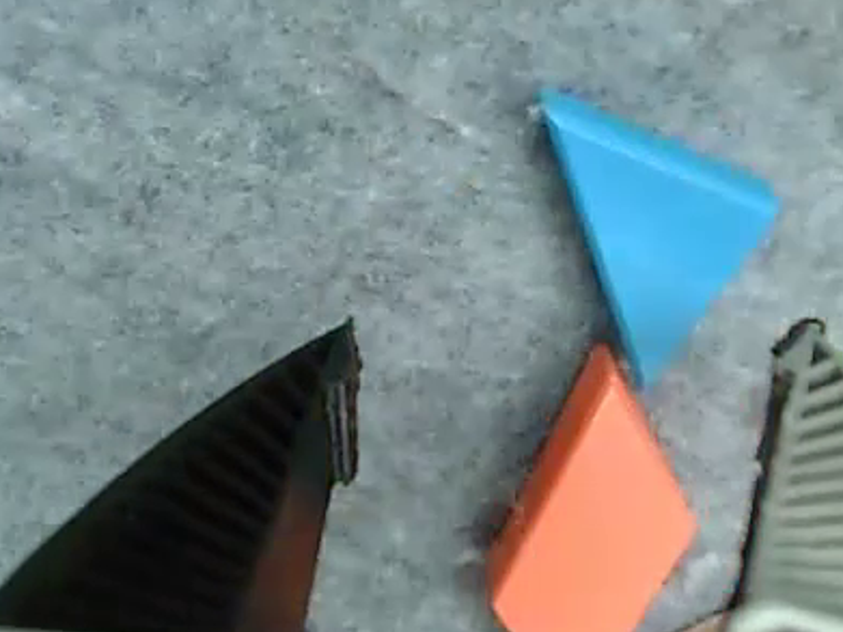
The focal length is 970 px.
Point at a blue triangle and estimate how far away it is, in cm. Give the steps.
Position in the image: (675, 218)
Endpoints: (586, 243), (762, 183)
Apparent size = sqrt((762 - 586)^2 + (243 - 183)^2) = 186 px
Actual size: about 2.4 cm
Depth = focal length * actual size / apparent size = 970 * 2.4 / 186 = 12.5 cm
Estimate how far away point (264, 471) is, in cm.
10.2
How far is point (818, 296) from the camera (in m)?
0.141
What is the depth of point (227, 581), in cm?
8.8
